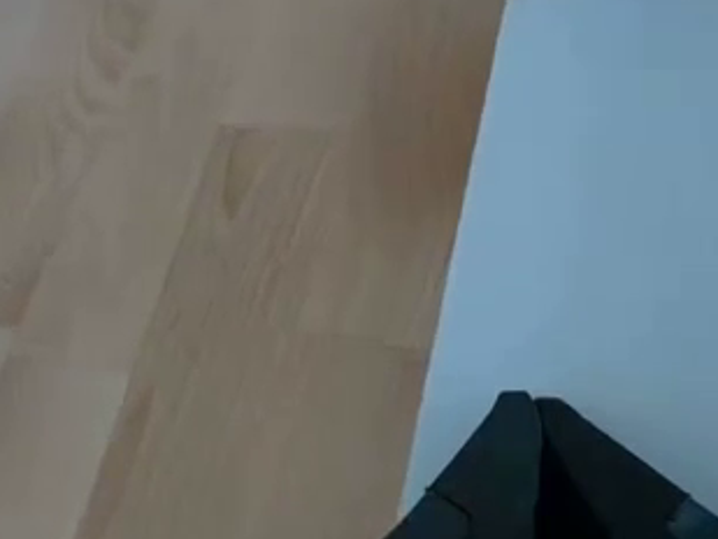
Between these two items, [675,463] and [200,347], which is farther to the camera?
[200,347]

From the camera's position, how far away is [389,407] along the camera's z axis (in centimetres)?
18.2

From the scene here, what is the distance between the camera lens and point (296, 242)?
211 millimetres

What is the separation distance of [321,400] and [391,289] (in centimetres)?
3.3

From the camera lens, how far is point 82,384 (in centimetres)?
22.0

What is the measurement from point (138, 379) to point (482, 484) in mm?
155

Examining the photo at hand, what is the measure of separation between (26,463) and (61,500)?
1.7 cm

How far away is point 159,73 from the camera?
9.92 inches

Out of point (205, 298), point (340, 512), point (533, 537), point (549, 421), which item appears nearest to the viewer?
point (533, 537)

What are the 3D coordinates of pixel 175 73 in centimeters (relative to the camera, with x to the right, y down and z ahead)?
(-5.6, -6.1, 25.0)

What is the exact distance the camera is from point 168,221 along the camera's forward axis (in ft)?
0.755

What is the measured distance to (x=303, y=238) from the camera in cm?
21.0

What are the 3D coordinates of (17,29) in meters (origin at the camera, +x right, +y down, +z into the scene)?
(-0.114, -0.081, 0.281)

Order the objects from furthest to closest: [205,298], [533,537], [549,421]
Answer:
1. [205,298]
2. [549,421]
3. [533,537]

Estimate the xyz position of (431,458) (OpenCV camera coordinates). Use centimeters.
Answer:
(1.1, 2.7, 10.7)

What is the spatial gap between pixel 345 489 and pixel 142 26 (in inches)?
6.62

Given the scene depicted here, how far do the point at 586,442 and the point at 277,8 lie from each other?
19.6 centimetres

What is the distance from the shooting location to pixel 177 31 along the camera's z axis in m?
0.256

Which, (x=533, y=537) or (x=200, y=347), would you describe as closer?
(x=533, y=537)

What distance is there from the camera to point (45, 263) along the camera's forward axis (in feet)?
0.788

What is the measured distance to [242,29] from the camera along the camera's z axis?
247 millimetres

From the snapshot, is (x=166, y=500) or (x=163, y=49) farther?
(x=163, y=49)

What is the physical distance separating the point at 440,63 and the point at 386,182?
0.127 ft
